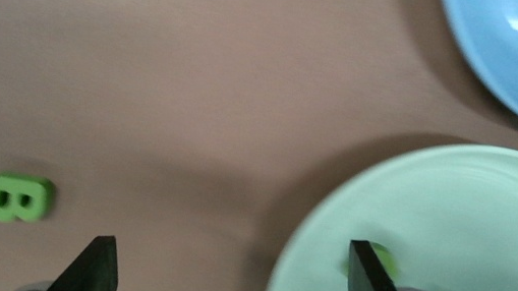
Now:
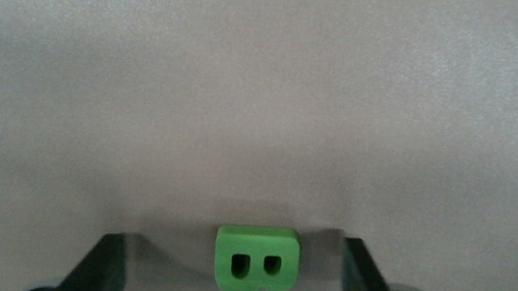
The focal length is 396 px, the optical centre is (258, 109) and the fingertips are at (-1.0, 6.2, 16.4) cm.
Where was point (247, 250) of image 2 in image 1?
[8, 189]
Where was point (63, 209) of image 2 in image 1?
out of view
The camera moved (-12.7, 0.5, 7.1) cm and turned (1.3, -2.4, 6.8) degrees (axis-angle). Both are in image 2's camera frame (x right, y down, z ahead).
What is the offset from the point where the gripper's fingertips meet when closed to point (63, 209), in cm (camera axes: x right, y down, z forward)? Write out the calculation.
In image 1: out of view, so can't triangulate
Estimated depth: about 14.7 cm
Right of the camera = (x - centre x) * depth / focal length = (63 - 258) * 14.7 / 396 = -7.2 cm
Down from the camera = (y - centre y) * depth / focal length = (209 - 109) * 14.7 / 396 = 3.7 cm
Offset = (right, down, depth) - fingertips = (-7.2, 3.7, 14.7) - (-1.0, 6.2, 16.4) = (-6.2, -2.5, -1.7) cm
Would closing now pinch that exact spot? no
